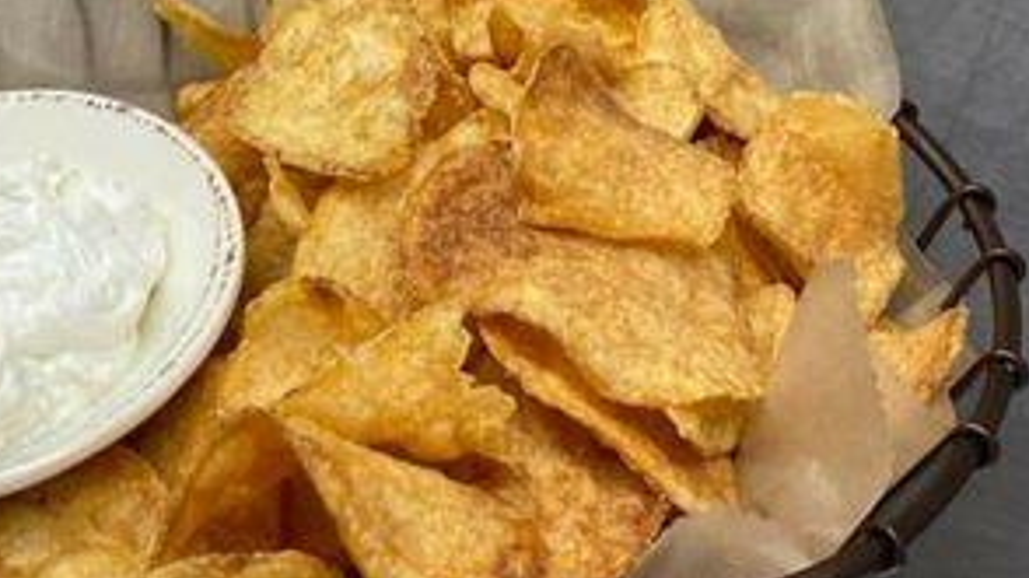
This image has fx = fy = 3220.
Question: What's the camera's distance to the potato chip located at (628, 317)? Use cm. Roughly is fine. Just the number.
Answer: 52

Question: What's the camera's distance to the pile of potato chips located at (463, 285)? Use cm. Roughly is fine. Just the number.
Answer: 54

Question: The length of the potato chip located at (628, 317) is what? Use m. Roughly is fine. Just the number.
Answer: 0.05

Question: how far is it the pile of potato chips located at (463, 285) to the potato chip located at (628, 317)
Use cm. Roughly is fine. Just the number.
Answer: 3

